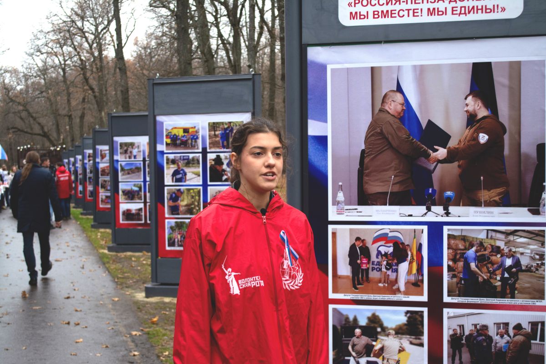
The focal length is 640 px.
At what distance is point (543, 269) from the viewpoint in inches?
128

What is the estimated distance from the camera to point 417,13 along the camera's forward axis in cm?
330

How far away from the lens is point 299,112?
342 centimetres

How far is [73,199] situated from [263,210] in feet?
130

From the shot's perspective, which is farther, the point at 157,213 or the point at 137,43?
the point at 137,43

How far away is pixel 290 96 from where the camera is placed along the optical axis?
341 cm

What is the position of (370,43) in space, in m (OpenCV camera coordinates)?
(0.51, -0.72, 3.35)

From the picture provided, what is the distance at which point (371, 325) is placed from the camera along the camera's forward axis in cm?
342

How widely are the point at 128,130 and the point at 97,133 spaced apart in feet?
19.6

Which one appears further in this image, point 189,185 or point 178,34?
point 178,34

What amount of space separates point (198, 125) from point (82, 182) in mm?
21578

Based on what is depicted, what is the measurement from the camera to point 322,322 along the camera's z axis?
2.81 meters

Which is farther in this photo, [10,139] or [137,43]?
[10,139]

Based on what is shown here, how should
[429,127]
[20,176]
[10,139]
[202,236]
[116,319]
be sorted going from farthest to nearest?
[10,139] → [20,176] → [116,319] → [429,127] → [202,236]

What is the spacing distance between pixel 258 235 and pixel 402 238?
1016mm

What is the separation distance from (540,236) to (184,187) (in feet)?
21.6

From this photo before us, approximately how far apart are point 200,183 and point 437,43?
6344 millimetres

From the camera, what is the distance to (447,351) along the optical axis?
11.1 ft

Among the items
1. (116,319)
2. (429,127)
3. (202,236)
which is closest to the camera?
(202,236)

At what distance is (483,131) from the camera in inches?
128

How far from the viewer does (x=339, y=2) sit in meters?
3.35

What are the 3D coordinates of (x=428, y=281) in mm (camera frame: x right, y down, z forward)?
(819, 524, 3371)

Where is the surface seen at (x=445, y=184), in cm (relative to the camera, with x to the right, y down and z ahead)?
(90, 1, 332)
